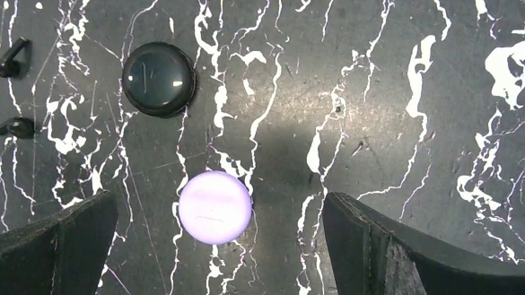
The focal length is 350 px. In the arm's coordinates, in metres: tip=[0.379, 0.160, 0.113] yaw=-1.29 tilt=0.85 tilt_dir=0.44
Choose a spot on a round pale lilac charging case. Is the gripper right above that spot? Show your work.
Round pale lilac charging case: pixel (214, 208)
Going straight down, the gripper lands at: (247, 176)
Error right in the picture ~ -0.018 m
Error up in the picture ~ -0.020 m
Picture right, in the arm's axes = (cos(yaw), sin(yaw)) = (cos(-1.29), sin(-1.29)) = (0.277, -0.961)
Picture up, in the arm's axes = (-sin(yaw), cos(yaw)) = (0.961, 0.277)
Move = error right * picture right + error up * picture up = -0.018 * (0.277, -0.961) + (-0.020) * (0.961, 0.277) = (-0.024, 0.012) m
Goal = tip + move = (0.379, 0.160) + (-0.024, 0.012) = (0.355, 0.172) m
Distance to move = sqrt((-0.024)**2 + 0.012**2) = 0.027 m
Lined up (within 0.02 m)? 0.027 >= 0.02, so no
